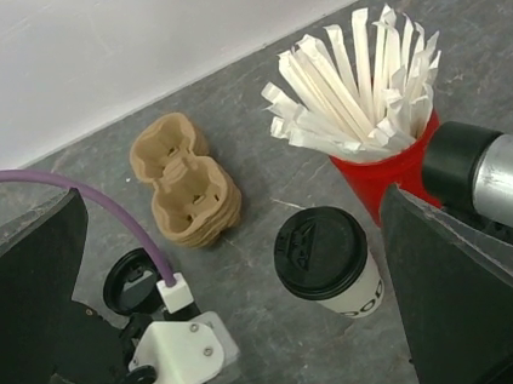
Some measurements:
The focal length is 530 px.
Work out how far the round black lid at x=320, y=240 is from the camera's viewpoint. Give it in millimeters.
~481 millimeters
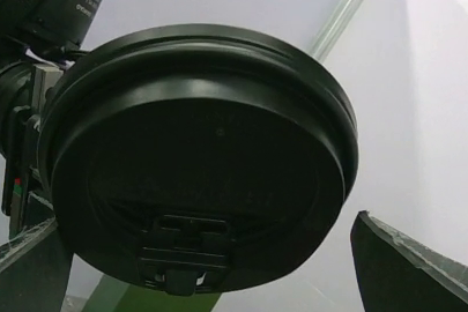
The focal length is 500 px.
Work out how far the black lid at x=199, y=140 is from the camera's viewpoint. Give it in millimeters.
~118 millimeters
